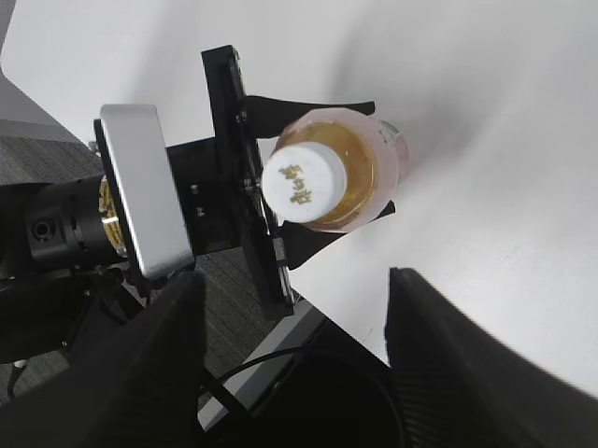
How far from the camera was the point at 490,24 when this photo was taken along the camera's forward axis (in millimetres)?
336

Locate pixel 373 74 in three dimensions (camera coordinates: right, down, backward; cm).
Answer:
(6.0, -11.1, -38.3)

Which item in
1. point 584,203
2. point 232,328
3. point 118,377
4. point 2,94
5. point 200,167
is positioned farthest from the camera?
point 232,328

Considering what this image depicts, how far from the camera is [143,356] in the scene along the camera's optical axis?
3.11 inches

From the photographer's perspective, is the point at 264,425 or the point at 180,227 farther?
the point at 264,425

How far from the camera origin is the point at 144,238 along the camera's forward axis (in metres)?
0.188

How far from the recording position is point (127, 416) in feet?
0.226

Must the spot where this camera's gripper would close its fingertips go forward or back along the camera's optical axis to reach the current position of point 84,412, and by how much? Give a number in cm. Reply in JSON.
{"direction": "back", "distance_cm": 5.8}

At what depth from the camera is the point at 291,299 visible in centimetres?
27.1

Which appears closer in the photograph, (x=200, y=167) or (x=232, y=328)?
(x=200, y=167)

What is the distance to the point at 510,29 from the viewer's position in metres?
0.329

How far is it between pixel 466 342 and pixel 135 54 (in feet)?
1.770

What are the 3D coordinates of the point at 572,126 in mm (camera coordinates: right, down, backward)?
(182, -54, -310)

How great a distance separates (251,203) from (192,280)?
0.142 m

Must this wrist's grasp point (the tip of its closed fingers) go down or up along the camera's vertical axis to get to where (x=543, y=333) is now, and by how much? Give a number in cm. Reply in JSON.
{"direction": "down", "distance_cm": 6.2}

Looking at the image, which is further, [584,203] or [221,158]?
[584,203]

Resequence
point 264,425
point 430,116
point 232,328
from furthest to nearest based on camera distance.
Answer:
point 232,328 → point 264,425 → point 430,116

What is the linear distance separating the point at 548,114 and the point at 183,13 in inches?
14.64

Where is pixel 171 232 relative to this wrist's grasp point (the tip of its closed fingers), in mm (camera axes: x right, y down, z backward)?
(-53, -15, -71)

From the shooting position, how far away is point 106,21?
22.03 inches

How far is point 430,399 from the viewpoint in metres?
0.088

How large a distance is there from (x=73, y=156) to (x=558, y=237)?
1957 mm

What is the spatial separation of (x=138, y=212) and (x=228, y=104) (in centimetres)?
9.0

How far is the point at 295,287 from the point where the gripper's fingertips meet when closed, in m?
0.306

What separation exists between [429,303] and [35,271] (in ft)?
0.770

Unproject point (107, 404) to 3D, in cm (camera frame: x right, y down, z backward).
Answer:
(-2.7, 2.8, -6.5)

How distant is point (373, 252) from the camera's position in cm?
38.4
